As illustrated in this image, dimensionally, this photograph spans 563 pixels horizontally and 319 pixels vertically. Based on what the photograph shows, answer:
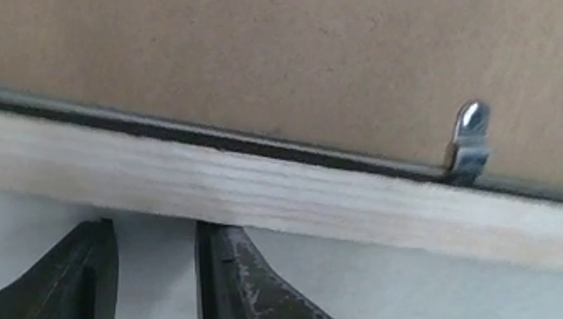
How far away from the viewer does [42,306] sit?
91 mm

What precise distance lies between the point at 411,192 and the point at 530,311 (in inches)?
2.29

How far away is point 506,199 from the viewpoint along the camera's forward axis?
18.1cm

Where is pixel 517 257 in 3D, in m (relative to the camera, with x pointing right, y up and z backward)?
(0.059, -0.024, -0.189)

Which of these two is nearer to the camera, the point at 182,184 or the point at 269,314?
the point at 269,314

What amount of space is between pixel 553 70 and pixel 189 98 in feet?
0.287

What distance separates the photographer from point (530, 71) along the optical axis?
6.79 inches

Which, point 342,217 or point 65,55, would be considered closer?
point 65,55

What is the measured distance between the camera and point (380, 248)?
17.9cm

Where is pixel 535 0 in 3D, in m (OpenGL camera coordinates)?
(0.057, 0.036, -0.165)

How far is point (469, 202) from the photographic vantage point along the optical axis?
0.581 feet

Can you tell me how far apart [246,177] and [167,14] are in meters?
0.040

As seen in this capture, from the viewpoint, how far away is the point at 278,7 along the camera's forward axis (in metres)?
0.147

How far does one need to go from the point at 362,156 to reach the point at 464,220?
3.2 cm

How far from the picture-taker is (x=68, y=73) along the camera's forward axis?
13.8 centimetres

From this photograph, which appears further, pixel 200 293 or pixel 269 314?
pixel 200 293

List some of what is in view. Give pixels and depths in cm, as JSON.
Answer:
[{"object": "small metal clip", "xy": [468, 142], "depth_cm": 17.5}]

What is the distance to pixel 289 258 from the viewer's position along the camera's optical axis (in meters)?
0.172
